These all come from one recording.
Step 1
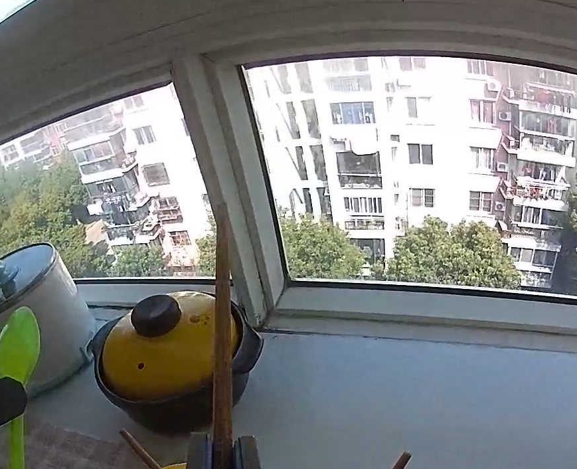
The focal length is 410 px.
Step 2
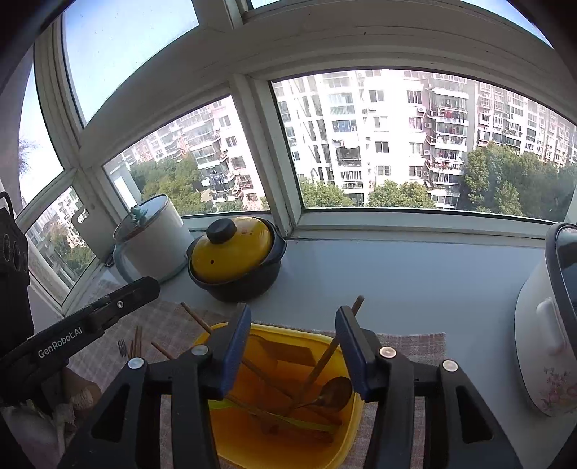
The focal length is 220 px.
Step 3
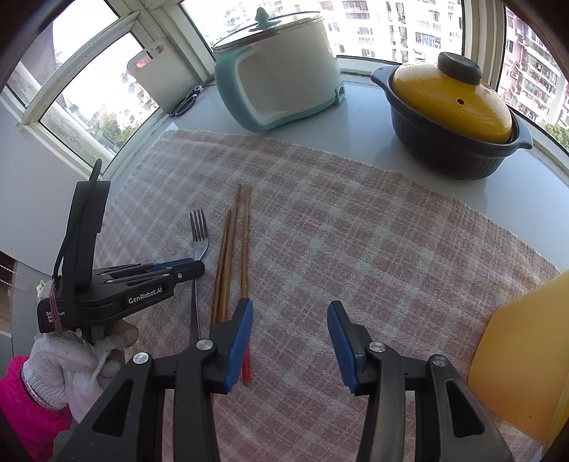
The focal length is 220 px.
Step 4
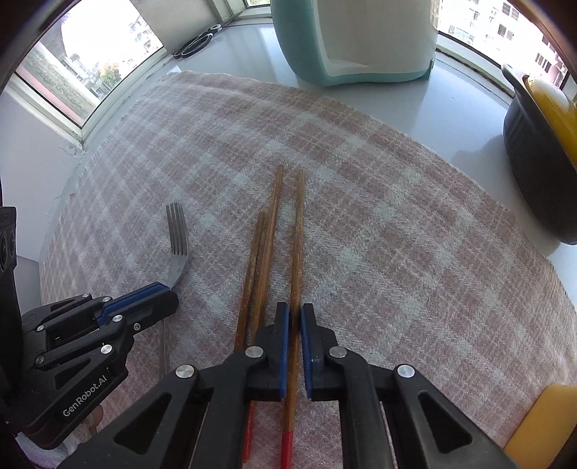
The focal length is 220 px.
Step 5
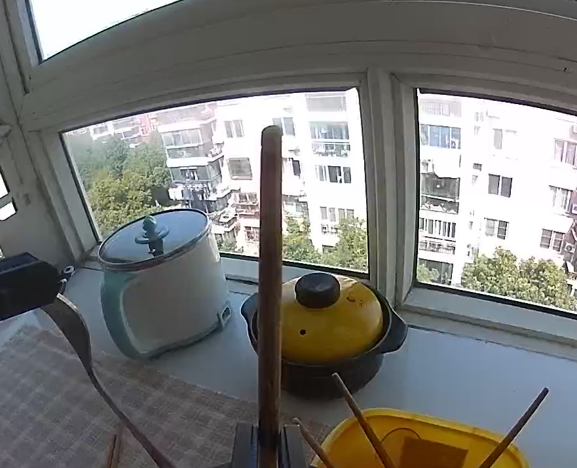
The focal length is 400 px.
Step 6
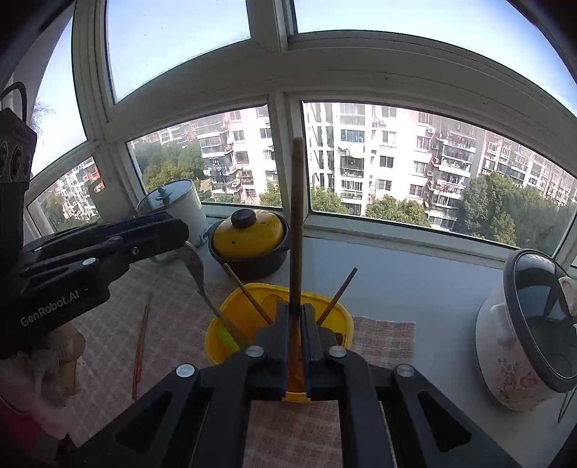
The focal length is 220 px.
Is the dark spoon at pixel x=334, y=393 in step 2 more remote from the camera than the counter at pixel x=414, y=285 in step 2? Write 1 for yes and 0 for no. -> 0
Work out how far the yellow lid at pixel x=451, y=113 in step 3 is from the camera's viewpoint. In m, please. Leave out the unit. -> 0.118
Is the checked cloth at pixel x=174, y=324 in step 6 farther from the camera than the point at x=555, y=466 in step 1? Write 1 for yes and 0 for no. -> 1
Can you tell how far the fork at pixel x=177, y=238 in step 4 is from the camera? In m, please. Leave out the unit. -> 0.155
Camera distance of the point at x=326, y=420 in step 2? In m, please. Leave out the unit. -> 0.200
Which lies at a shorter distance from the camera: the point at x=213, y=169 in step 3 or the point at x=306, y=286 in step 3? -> point at x=306, y=286 in step 3
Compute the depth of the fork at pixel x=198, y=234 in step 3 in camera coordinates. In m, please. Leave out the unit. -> 0.255
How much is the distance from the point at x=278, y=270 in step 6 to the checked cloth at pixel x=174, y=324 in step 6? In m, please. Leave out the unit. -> 0.246
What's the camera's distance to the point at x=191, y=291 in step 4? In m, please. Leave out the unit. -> 0.145
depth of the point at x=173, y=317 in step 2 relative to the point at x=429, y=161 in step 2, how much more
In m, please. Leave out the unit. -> 0.055
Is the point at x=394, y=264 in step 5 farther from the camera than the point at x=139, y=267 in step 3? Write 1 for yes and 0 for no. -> 1
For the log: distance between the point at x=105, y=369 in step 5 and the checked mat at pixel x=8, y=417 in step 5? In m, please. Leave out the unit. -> 0.175
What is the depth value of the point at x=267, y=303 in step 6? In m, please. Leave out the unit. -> 0.269
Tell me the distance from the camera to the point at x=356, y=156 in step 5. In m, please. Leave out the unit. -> 0.532
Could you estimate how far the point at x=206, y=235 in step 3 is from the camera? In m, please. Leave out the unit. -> 0.250
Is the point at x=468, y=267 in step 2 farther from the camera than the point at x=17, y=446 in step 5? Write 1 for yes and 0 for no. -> 0
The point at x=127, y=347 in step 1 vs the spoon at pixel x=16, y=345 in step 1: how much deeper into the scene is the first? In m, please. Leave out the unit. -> 0.209
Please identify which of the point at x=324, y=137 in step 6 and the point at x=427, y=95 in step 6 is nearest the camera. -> point at x=427, y=95 in step 6
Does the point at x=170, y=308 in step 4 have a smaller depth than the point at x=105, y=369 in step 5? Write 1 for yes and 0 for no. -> 1
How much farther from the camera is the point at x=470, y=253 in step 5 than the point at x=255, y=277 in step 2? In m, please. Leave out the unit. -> 0.193
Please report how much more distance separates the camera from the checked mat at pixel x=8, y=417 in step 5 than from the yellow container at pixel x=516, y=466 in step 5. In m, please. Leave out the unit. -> 0.239
